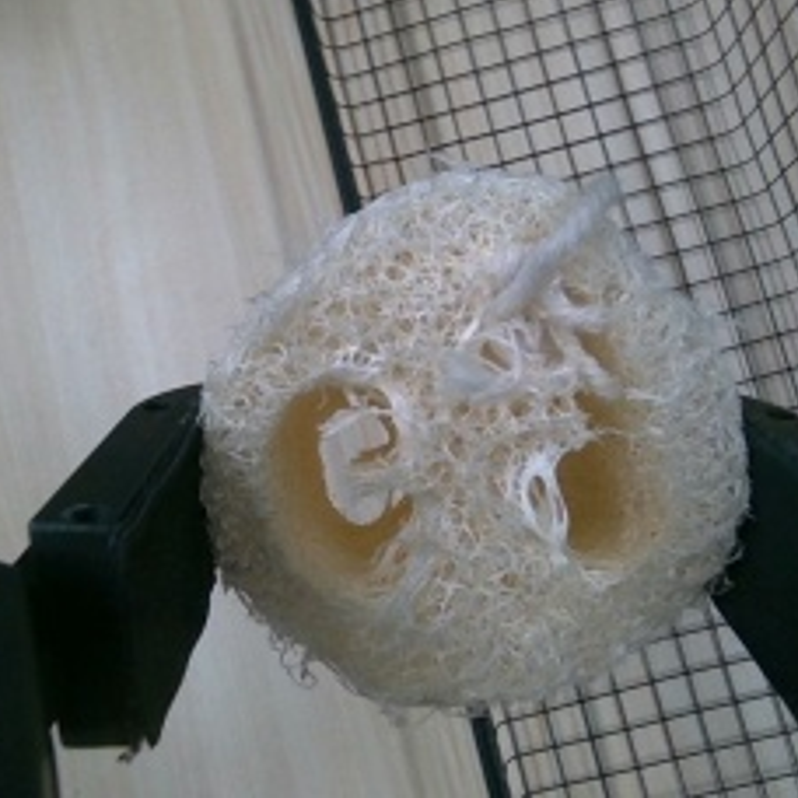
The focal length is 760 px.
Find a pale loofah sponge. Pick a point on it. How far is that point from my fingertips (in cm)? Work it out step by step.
Where the fingertips would meet: at (439, 436), depth ≈ 11.2 cm
Pale loofah sponge: at (477, 460), depth ≈ 7.2 cm
Forward = object depth - fingertip depth = 7.2 - 11.2 = -4.0 cm
Right of the fingertips ≈ 0.0 cm
Down from the fingertips ≈ -0.1 cm
Straight-line distance = √(forward² + right² + down²) = √((-4.0)² + 0.0² + (-0.1)²) = 4.0 cm
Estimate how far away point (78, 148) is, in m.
0.312
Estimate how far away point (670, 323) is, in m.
0.075
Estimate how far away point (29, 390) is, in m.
0.301
